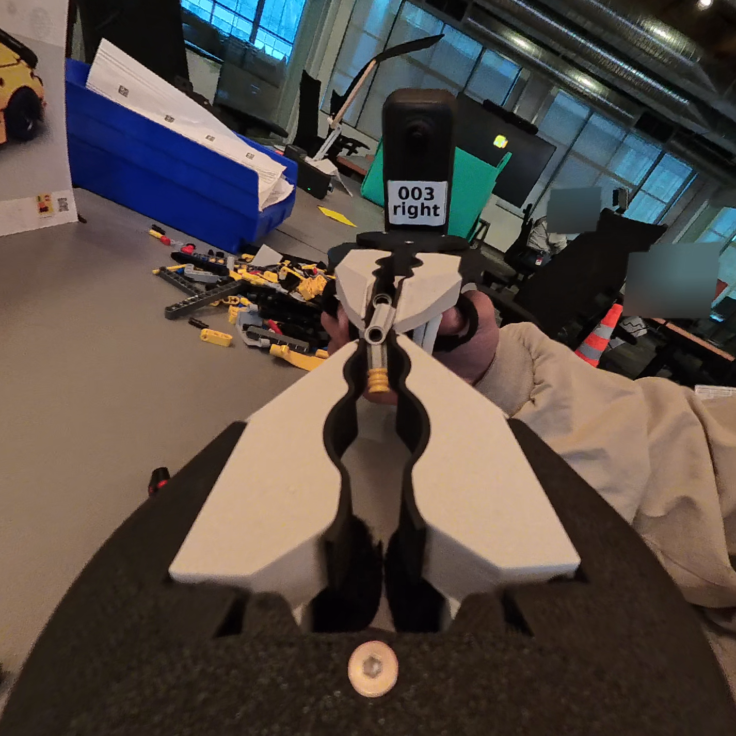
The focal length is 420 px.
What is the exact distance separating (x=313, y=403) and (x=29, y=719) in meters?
0.067

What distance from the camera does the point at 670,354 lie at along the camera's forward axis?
311.6 cm

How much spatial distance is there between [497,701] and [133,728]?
0.131ft

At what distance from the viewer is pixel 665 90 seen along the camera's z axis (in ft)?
15.030

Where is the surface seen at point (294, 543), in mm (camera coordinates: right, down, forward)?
(-12, 29, 68)

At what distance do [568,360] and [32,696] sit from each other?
0.385 meters

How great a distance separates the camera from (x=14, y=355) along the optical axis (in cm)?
25.1

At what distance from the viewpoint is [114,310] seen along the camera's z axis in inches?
12.96

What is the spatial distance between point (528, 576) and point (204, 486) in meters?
0.059

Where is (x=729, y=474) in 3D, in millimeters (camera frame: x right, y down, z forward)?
(301, 88, 332)

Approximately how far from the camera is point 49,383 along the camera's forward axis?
0.246m

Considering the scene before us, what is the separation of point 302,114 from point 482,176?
197.8cm

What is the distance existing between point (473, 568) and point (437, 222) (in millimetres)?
261

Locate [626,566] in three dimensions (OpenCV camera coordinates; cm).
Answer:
(4.1, 3.1, 6.3)

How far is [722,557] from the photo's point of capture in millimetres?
317

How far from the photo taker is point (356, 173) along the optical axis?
239.4 cm

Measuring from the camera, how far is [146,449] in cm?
23.4

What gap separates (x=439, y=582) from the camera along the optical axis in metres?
0.071
